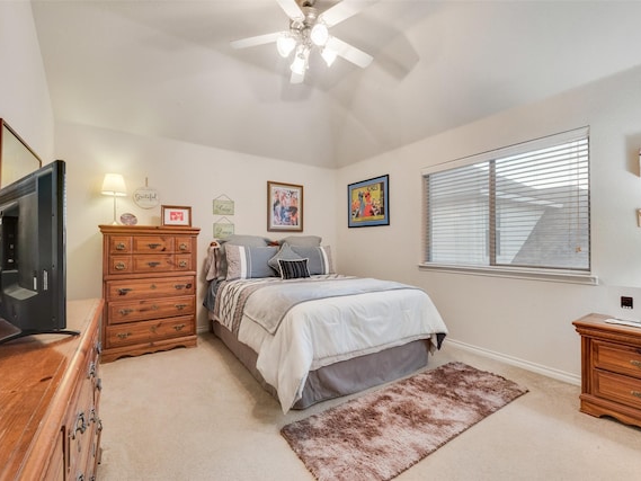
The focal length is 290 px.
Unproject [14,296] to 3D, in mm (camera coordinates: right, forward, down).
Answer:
(-963, 890, 176)

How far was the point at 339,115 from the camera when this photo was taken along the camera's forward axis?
3.77 meters

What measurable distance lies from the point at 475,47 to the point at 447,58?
0.73 feet

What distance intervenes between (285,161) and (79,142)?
7.53ft

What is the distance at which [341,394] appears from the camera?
2.08 metres

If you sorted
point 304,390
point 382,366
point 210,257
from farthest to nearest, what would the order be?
point 210,257 → point 382,366 → point 304,390

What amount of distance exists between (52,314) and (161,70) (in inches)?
106

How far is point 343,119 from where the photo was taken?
12.5 ft

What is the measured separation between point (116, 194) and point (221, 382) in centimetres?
218

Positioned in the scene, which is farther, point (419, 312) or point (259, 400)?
point (419, 312)

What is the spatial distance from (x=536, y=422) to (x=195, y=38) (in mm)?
3798

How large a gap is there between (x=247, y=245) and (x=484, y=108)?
2.76m

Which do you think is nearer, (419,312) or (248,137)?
(419,312)

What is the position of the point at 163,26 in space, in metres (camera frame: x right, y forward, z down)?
(-1.29, 2.38, -1.76)

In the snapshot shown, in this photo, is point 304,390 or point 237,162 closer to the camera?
point 304,390

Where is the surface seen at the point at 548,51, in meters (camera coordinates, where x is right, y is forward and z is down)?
(1.67, 2.23, -1.40)

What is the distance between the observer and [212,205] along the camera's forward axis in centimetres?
356

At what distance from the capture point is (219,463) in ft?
4.75

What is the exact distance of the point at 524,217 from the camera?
8.74ft

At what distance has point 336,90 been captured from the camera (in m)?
3.42

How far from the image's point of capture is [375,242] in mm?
3930

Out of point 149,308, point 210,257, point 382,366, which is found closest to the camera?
point 382,366

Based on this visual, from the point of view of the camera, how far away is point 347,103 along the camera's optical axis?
3.54m
